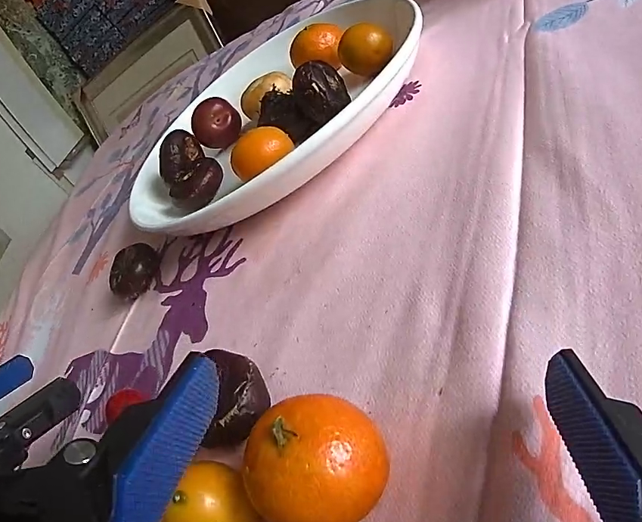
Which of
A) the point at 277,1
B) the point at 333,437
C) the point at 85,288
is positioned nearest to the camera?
the point at 333,437

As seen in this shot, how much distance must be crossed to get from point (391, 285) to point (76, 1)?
1.676 m

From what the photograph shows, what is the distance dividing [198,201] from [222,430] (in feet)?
0.586

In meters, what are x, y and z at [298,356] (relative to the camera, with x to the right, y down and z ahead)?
(-0.010, 0.040, 0.192)

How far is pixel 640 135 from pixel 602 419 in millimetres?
128

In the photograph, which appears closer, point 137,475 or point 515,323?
point 137,475

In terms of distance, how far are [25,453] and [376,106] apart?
0.248 m

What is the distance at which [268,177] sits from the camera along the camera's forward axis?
8.84 inches

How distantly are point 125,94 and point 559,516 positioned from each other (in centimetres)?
157.4

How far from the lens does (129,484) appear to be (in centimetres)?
7.2

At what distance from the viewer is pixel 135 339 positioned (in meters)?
0.278

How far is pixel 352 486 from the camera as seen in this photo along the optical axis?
0.116 m

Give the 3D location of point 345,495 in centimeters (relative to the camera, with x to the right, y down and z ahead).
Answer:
(0.5, 6.4, 11.5)

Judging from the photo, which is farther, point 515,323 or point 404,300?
point 404,300

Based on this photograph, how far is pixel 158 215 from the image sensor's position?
0.317 metres

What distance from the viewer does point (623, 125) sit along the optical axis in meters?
0.154

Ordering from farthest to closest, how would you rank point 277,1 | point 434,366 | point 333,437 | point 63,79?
1. point 63,79
2. point 277,1
3. point 434,366
4. point 333,437

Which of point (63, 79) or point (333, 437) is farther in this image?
point (63, 79)

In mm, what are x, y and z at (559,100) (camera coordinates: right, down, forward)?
(109, -74, 186)

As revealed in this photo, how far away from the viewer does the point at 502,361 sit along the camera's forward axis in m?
0.135

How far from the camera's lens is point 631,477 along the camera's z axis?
6.1 centimetres

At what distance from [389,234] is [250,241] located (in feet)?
0.308

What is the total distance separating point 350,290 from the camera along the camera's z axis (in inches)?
7.76
